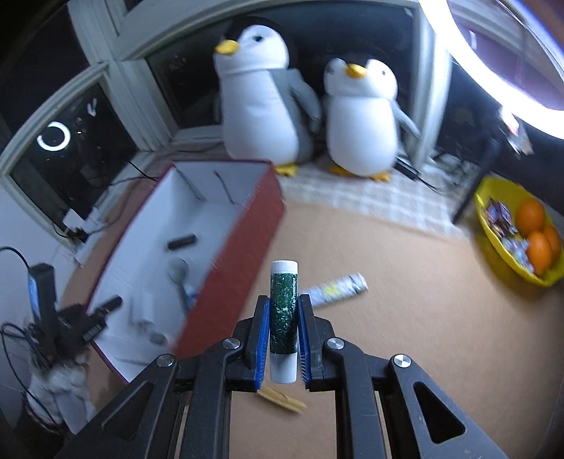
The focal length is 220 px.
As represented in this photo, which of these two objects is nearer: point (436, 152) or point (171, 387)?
point (171, 387)

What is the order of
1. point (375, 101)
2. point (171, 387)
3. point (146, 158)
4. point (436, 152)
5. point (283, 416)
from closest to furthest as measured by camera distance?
point (171, 387) < point (283, 416) < point (375, 101) < point (436, 152) < point (146, 158)

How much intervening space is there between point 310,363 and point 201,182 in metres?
0.346

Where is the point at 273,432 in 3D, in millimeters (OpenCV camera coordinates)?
(-12, 221, 186)

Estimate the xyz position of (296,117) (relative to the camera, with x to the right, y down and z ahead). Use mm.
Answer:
(22, -211, 316)

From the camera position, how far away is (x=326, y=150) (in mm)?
410

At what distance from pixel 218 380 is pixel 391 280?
0.257 m

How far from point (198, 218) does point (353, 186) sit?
279 millimetres

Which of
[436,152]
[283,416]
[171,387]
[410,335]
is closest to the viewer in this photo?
[171,387]

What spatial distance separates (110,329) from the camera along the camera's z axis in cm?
24.4

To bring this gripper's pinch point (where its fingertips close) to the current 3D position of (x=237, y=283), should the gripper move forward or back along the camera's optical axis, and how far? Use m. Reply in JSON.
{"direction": "forward", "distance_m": 0.111}

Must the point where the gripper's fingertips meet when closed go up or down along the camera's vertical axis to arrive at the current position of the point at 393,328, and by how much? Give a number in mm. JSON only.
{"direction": "down", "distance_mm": 65}

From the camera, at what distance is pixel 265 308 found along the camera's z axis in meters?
0.108

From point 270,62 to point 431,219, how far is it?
349mm

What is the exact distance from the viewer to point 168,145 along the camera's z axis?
569 millimetres

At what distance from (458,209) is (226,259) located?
1.155 ft

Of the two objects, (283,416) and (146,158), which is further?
(146,158)

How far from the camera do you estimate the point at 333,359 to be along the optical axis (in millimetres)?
72

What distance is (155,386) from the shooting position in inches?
1.99

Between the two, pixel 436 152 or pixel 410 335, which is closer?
pixel 410 335

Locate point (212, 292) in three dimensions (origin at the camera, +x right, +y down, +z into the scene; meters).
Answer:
(-0.068, 0.045, 0.197)

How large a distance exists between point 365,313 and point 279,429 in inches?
7.01

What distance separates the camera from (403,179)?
341 mm

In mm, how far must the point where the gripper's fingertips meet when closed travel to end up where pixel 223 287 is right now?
106

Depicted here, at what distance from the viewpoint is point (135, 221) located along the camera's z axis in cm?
27.1

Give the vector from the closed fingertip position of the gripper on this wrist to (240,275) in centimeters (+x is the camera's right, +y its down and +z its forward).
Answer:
(-5.0, -0.1, 11.6)

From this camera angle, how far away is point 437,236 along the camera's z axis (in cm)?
27.3
